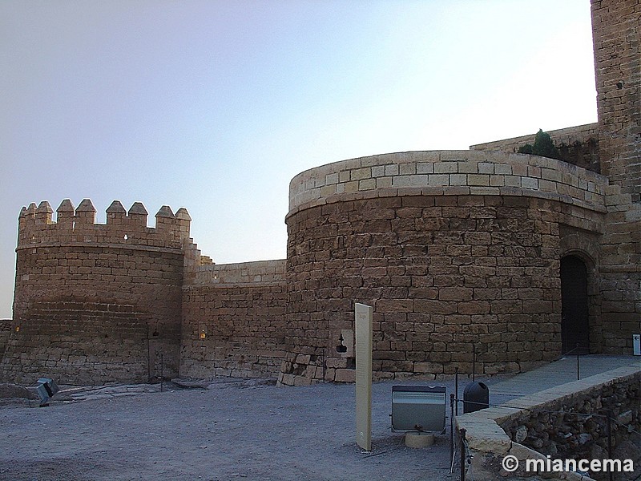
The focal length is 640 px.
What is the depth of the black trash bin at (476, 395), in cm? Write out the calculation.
Edge pixels: (475, 381), (475, 411)
True size ≈ 30.9 cm
Apparent size = 411 - 381 = 30 px
Depth = focal length * true size / apparent size = 640 * 30.9 / 30 = 659.2 cm
